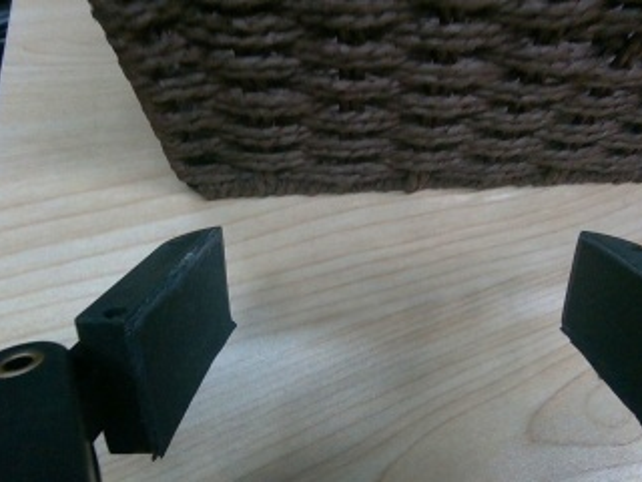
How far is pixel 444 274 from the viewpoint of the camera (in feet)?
0.494

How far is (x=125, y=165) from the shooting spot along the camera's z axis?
17.9cm

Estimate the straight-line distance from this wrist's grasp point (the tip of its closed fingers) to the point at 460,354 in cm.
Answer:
4.5

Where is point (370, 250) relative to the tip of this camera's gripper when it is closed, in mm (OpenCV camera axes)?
(-1, -4, 44)

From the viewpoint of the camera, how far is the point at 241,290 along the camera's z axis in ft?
0.491

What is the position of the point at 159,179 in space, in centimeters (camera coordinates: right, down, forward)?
(-6.2, -2.4, 17.5)

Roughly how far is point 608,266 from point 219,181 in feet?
0.414

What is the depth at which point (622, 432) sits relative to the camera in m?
0.121

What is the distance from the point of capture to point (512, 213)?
0.535 ft

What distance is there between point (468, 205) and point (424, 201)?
17 millimetres

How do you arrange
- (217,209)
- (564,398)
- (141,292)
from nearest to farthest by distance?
(141,292) → (564,398) → (217,209)

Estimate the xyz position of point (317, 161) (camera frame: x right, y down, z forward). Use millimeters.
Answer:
(-1, -28, 155)

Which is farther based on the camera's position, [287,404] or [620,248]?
[287,404]

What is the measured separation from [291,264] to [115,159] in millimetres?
87

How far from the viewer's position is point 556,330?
0.455 feet

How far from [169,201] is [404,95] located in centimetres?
9.5

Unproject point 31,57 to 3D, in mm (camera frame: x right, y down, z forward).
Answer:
(-138, -88, 219)

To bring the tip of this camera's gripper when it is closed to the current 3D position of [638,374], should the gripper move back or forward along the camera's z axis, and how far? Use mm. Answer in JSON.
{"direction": "back", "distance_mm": 38}

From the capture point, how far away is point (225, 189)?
0.166 metres

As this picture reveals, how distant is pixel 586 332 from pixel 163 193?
14.8cm

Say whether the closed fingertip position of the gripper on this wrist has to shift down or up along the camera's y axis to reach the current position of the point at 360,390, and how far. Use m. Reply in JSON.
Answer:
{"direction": "down", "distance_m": 0.037}

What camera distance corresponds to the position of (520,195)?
0.549 feet

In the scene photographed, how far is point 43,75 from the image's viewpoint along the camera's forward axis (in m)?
0.212

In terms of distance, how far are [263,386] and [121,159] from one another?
110 mm

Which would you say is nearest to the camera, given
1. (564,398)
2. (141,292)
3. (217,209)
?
(141,292)

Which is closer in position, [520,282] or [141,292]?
[141,292]
